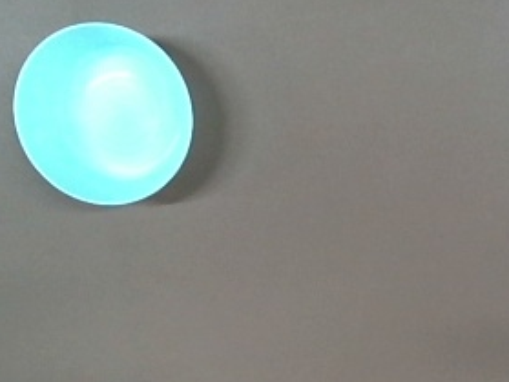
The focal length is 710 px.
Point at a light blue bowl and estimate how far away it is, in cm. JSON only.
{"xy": [99, 94], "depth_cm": 50.5}
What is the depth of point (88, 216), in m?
0.532
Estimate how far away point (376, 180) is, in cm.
52.4
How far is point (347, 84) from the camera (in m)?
0.507
